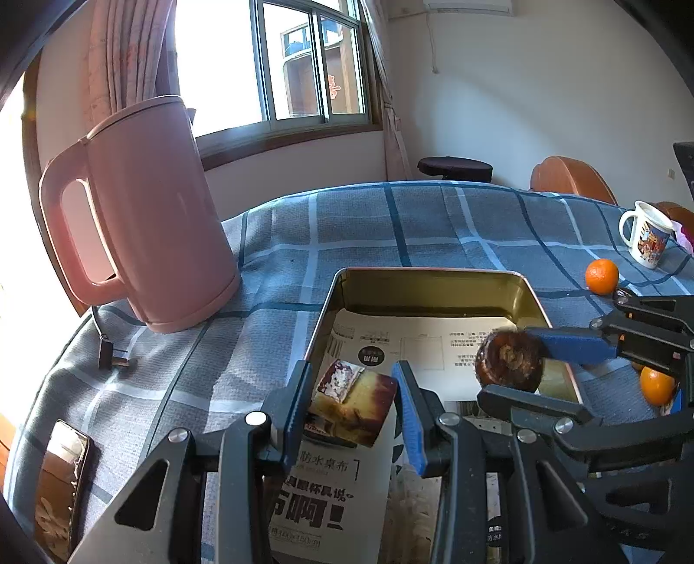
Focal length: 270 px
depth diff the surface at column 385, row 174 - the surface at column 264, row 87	126.1 cm
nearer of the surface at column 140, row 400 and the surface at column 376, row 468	The surface at column 376, row 468
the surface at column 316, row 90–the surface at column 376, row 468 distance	194.8 cm
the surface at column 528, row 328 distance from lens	12.5 cm
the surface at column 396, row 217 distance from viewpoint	32.3 cm
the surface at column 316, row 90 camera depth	137.0 cm
